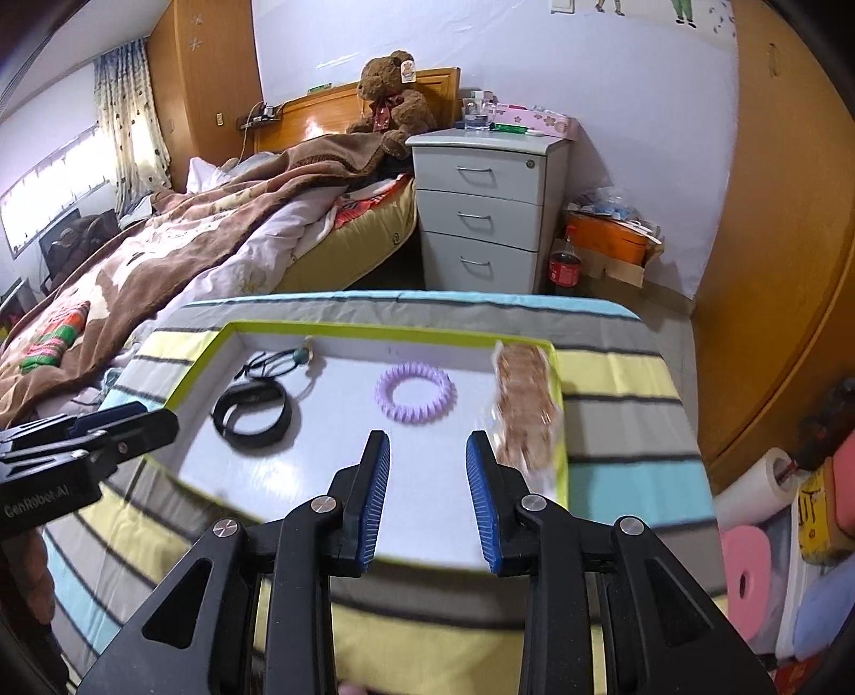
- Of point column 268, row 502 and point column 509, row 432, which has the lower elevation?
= point column 268, row 502
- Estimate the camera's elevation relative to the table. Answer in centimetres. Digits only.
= 18.2
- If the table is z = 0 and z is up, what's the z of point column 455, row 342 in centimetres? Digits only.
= 2.4
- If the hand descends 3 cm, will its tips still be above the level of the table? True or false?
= true
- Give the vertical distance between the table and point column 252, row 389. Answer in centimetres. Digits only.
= 1.8
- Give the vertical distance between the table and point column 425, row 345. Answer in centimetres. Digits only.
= 1.9
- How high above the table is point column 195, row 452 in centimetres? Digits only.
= 0.0
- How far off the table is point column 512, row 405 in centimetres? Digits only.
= 4.8
